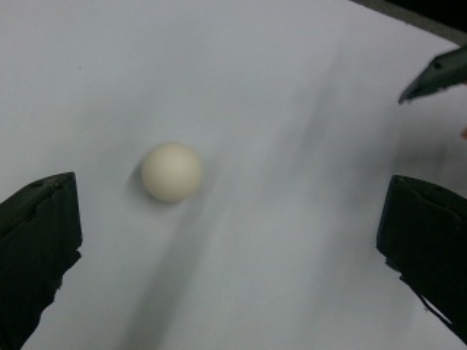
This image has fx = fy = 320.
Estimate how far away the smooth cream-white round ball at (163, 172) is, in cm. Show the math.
Real size: about 3.9 cm
Opposite edges: (142, 172), (202, 172)
Size in the image = 202 - 142 = 60 px
Depth = focal length * real size / size in the image = 320 * 3.9 / 60 = 20.8 cm
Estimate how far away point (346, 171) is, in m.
0.252
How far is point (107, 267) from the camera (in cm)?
20.9
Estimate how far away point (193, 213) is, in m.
0.228
